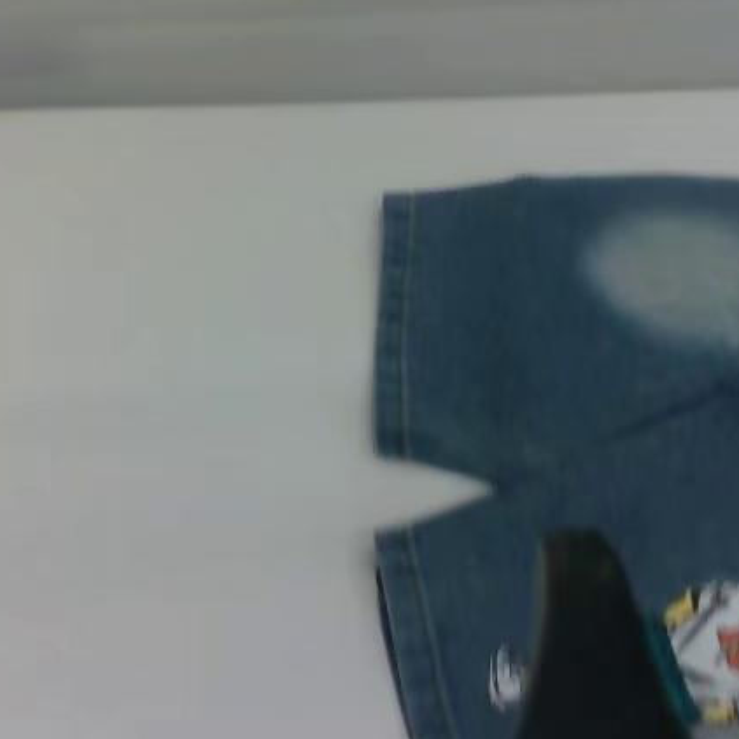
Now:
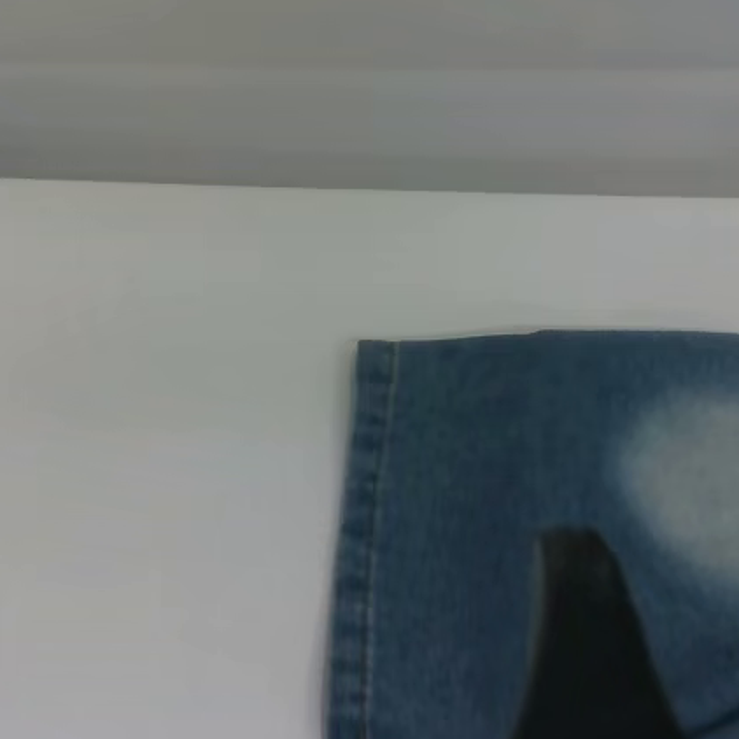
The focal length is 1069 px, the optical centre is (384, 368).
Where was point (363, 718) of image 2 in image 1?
[402, 427]
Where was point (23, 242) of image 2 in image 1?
[126, 141]
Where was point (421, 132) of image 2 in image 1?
[425, 59]
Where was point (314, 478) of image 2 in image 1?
[355, 286]
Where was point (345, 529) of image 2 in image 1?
[382, 315]
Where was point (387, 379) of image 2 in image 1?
[407, 217]
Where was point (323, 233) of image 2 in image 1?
[352, 126]
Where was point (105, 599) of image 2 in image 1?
[205, 366]
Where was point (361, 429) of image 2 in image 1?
[389, 251]
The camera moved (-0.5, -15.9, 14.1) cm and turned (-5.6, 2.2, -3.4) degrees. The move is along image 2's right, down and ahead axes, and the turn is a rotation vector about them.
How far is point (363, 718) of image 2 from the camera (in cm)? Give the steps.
Same point in image 1: (402, 427)
Lens distortion: small
Corrected for the turn = (402, 427) rotated by (5.6, -2.2, 3.4) degrees = (361, 322)
Shift in y = 322 - 718 = -396 px
Pixels from centre = 322 - 368 = -46 px
Depth = (focal length × move down - pixels from centre × move ahead) / shift = (1069 × (-15.9) - (-46) × 14.1) / (-396) = (-16997.1 - (-648.6)) / (-396) = -16348.5 / (-396) = 41.3 cm
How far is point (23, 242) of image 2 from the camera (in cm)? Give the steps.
Same point in image 1: (126, 141)
Lens distortion: small
Corrected for the turn = (126, 141) rotated by (5.6, -2.2, 3.4) degrees = (92, 9)
Shift in y = 9 - 242 = -233 px
Pixels from centre = 9 - 368 = -359 px
Depth = (focal length × move down - pixels from centre × move ahead) / shift = (1069 × (-15.9) - (-359) × 14.1) / (-233) = (-16997.1 - (-5061.9)) / (-233) = -11935.2 / (-233) = 51.2 cm
